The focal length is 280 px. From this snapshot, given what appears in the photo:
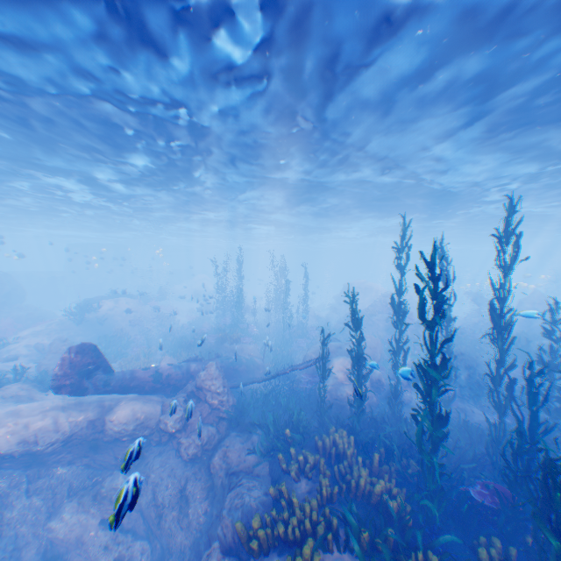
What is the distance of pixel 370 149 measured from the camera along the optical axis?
14.3m

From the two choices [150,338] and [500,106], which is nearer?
[500,106]

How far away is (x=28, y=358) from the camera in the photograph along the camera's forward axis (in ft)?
62.6

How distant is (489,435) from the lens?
27.2 feet

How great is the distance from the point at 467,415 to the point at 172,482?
1267cm

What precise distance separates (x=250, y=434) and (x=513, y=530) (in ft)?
25.7

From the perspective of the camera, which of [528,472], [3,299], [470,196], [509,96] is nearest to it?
[528,472]

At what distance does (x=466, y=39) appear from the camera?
7.55 metres

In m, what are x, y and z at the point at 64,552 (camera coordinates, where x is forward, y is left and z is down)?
(10.30, 7.93, 9.99)

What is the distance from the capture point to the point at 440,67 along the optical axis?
8578mm

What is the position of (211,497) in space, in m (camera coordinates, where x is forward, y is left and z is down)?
(9.92, 2.43, 7.67)

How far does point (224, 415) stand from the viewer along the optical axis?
12.1 meters

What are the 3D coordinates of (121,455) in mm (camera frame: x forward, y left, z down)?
(11742, 6660, 7321)

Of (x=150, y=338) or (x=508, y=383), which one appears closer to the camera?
(x=508, y=383)

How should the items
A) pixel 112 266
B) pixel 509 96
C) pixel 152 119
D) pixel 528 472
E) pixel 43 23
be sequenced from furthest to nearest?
pixel 112 266, pixel 152 119, pixel 509 96, pixel 43 23, pixel 528 472

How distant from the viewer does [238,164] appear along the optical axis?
1658cm

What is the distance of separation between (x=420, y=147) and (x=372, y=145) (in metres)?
2.45

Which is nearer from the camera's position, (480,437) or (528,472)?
(528,472)

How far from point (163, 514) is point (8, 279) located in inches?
1394

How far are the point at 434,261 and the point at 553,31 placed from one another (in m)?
7.26

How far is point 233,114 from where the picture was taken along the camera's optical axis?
11320mm

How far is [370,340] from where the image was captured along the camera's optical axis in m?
18.9

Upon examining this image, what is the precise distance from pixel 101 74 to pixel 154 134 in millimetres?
3955
